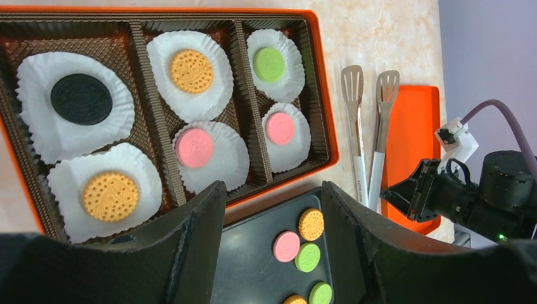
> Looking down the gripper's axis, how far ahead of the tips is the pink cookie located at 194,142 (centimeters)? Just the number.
12.3
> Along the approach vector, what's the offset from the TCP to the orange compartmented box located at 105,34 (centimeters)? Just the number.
16.6
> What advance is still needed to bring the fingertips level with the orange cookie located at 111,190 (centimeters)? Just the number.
6.0
